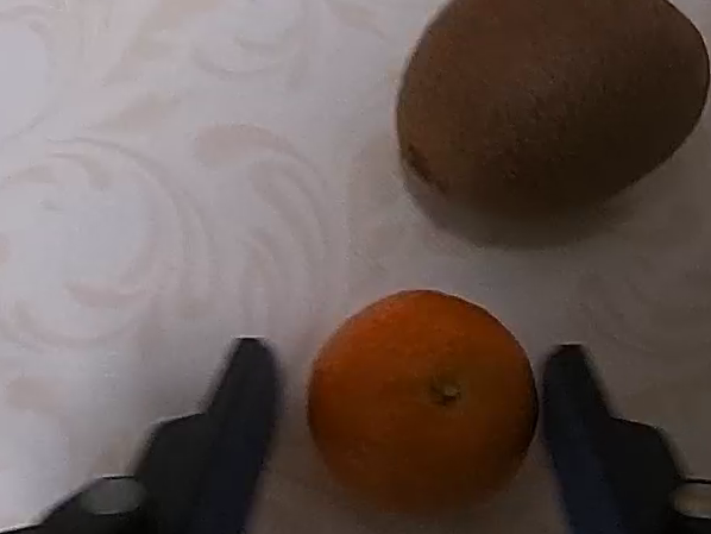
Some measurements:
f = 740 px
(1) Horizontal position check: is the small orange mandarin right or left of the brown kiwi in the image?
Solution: left
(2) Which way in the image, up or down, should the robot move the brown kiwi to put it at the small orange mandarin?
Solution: down
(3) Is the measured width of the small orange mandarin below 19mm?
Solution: no
